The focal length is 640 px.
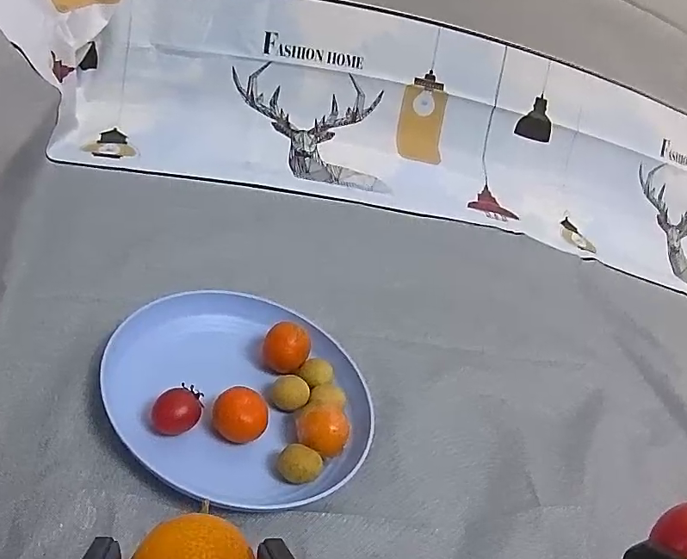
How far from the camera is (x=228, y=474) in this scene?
39.6cm

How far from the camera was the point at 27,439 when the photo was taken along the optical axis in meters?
0.362

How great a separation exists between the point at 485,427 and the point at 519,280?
24.4cm

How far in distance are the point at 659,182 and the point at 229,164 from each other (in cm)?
66.0

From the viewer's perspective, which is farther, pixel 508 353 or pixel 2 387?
pixel 508 353

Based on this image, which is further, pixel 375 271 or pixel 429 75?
pixel 429 75

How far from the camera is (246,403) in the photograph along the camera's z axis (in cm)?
41.4

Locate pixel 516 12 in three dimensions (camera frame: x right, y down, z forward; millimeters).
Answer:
(243, -355, 780)

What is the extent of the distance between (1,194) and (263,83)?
0.410 m

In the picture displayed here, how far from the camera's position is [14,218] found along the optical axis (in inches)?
18.87

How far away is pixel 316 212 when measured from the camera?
2.246 ft

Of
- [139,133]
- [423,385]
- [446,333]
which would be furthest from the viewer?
[139,133]

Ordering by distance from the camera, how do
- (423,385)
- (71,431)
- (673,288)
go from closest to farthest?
(71,431), (423,385), (673,288)

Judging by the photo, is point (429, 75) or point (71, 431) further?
point (429, 75)

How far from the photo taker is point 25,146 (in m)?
0.481

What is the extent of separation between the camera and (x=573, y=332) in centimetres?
67.2

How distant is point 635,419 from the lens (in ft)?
1.955

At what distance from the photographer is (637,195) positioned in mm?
916

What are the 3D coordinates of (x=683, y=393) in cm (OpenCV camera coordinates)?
(40.2, 10.8, 66.3)

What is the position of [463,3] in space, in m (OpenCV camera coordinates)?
(0.168, -0.355, 0.765)

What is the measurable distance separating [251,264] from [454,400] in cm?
21.7

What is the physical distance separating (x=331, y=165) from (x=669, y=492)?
516mm

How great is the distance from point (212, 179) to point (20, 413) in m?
0.363
